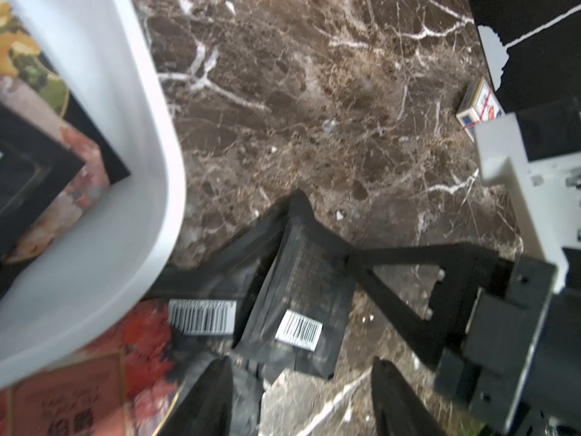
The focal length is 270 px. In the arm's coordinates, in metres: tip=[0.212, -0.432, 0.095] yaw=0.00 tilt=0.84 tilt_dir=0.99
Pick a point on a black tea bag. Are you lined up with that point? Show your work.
Black tea bag: at (296, 303)
Where the gripper would land if lowered vertically: (243, 337)
Gap right in the picture: about 0.034 m
Gap up in the picture: about 0.016 m
Picture right, in the arm's axes = (cos(yaw), sin(yaw)) = (cos(0.00), sin(0.00)) = (1.000, 0.000)
Picture up, in the arm's axes = (-sin(yaw), cos(yaw)) = (0.000, 1.000)
Move = gap right * picture right + gap up * picture up = 0.034 * (1.000, 0.000) + 0.016 * (0.000, 1.000) = (0.034, 0.016) m
Target = tip + move = (0.212, -0.432) + (0.034, 0.016) = (0.246, -0.416) m
Distance to move = sqrt(0.034^2 + 0.016^2) = 0.038 m
Lined up (within 0.02 m)? 0.038 >= 0.02, so no
